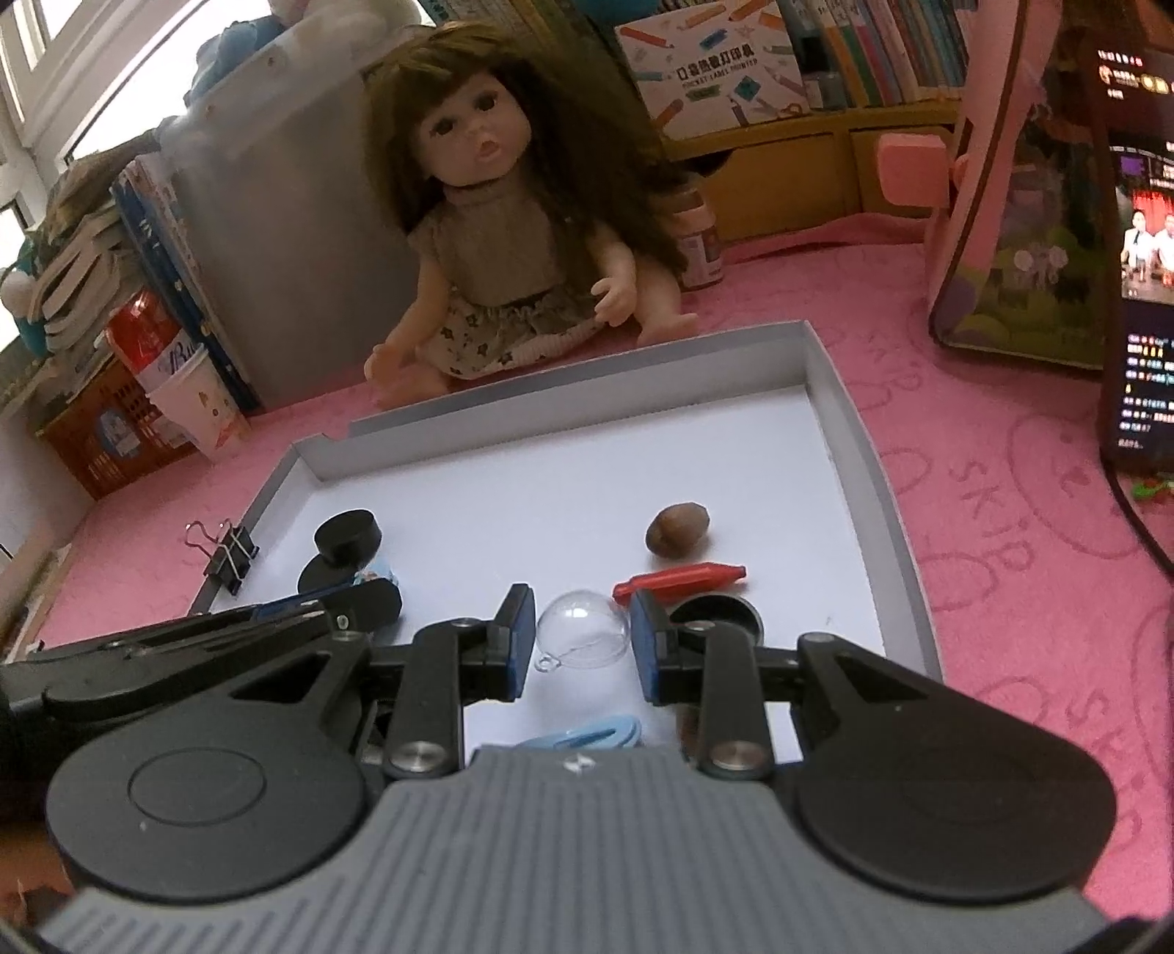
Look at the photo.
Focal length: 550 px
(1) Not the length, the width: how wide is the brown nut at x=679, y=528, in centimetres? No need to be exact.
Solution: Approx. 2 centimetres.
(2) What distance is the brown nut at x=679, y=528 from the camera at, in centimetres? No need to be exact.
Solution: Approx. 19 centimetres.
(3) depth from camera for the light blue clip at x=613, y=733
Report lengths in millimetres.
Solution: Approx. 147 millimetres.
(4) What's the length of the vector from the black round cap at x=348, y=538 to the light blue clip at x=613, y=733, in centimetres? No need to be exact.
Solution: Approx. 16 centimetres.
